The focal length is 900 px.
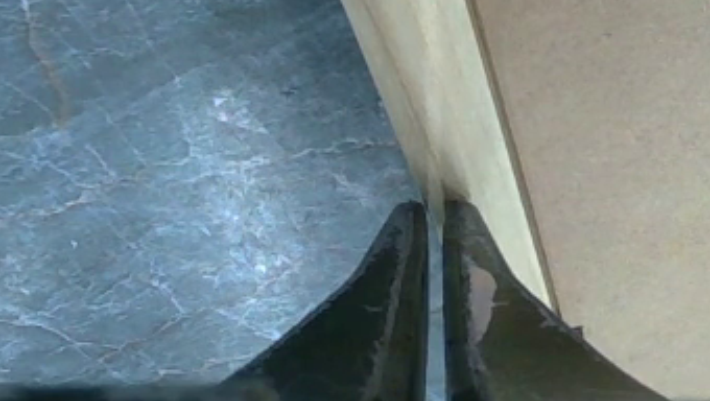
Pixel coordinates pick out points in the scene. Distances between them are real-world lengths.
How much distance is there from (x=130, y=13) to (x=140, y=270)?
60mm

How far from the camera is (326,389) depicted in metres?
0.078

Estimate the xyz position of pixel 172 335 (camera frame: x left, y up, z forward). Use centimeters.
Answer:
(3.7, -2.7, 19.2)

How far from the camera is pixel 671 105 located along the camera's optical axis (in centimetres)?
15.2

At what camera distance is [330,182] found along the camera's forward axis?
161 mm

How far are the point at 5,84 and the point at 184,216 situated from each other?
0.130ft

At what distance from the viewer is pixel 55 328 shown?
7.28 inches

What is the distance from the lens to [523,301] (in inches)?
3.93

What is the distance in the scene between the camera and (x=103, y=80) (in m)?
0.138

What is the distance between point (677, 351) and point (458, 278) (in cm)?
13.0

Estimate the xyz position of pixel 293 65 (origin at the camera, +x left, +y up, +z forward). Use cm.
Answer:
(0.9, 2.1, 13.9)

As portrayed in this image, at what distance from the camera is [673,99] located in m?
0.151

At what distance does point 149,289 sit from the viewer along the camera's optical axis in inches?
7.04

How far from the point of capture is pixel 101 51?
13.4 centimetres

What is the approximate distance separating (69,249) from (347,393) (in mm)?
102

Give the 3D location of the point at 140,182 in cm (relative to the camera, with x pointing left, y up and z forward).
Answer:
(3.5, 0.3, 15.6)
